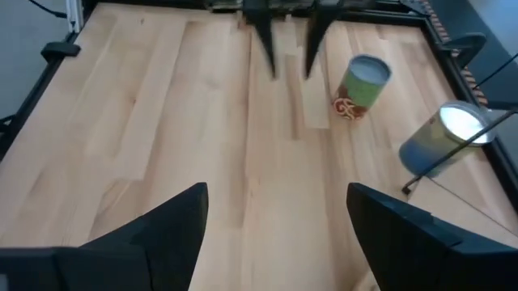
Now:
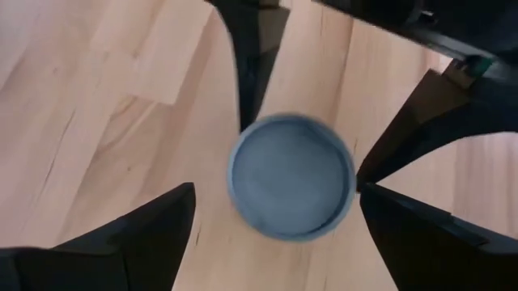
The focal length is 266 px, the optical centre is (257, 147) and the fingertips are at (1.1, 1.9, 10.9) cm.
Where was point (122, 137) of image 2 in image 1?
[111, 206]
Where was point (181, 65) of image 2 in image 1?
[145, 155]
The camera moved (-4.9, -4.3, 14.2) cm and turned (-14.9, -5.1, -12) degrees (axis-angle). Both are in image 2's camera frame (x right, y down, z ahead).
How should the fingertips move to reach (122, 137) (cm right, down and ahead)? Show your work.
In image 1: (111, 206)
Lens distortion: small, but the point shifts too little to triangulate reliably
Depth by eye ~ 21.1 cm
Right of the camera = (x - centre x) * depth / focal length = (122 - 257) * 21.1 / 266 = -10.7 cm
Down from the camera = (y - centre y) * depth / focal length = (137 - 147) * 21.1 / 266 = -0.8 cm
Offset = (right, down, depth) - fingertips = (-10.7, -0.8, 21.1) - (1.1, 1.9, 10.9) = (-11.8, -2.7, 10.2) cm
Would the fingertips close on that exact spot? no
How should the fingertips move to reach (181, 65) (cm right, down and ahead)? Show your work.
In image 1: (145, 155)
Lens distortion: small
Without the rotation = (145, 155) rotated by (14.9, 5.1, 12) degrees = (176, 65)
Disparity in x = 176 - 181 = -5 px, too small to triangulate
Depth by eye ~ 23.3 cm
Right of the camera = (x - centre x) * depth / focal length = (181 - 257) * 23.3 / 266 = -6.7 cm
Down from the camera = (y - centre y) * depth / focal length = (65 - 147) * 23.3 / 266 = -7.2 cm
Offset = (right, down, depth) - fingertips = (-6.7, -7.2, 23.3) - (1.1, 1.9, 10.9) = (-7.8, -9.1, 12.4) cm
Would the fingertips close on that exact spot? no
